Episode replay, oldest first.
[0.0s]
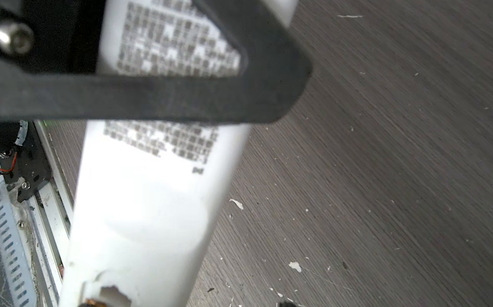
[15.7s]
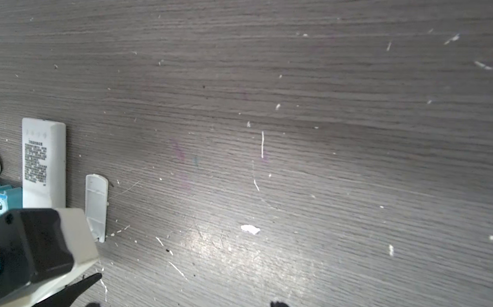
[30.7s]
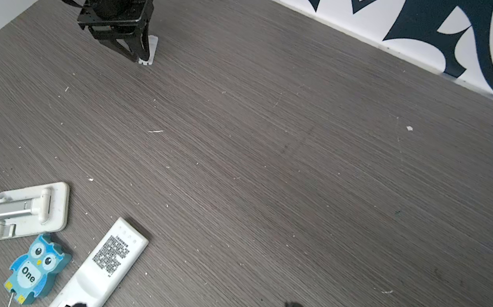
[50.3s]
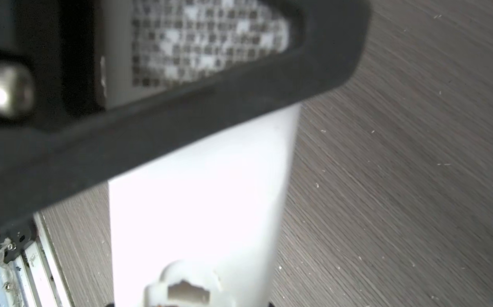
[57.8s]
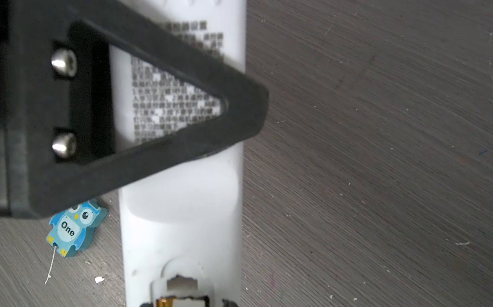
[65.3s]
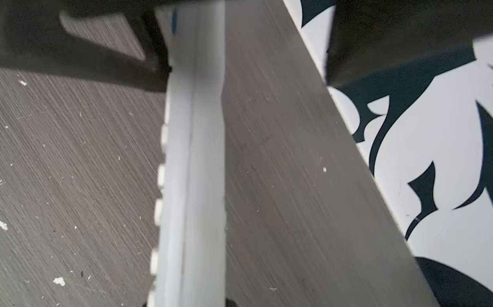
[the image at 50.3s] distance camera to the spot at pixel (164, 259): 6 cm.
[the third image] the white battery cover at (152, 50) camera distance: 45 cm.
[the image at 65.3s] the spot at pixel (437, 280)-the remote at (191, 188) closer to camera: The remote at (191, 188).
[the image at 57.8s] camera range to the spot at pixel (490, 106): 34 cm.
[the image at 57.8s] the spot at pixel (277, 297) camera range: 28 cm.
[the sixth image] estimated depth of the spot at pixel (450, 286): 63 cm.
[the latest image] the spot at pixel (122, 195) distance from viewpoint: 27 cm.
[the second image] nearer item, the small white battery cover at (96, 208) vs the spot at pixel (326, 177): The spot at pixel (326, 177).
